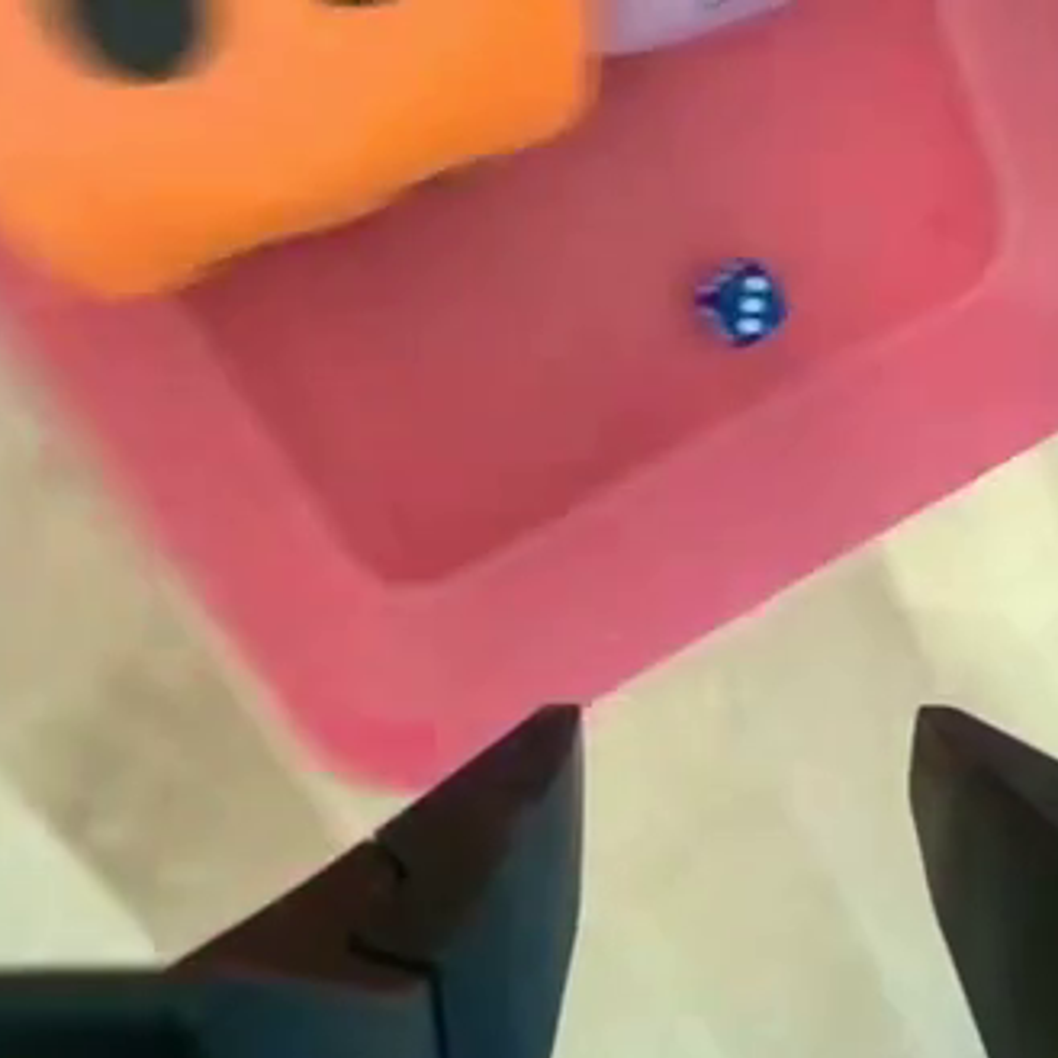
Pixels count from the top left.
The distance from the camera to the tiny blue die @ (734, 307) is 22.2 cm.
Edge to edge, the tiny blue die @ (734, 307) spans 1.8 cm.
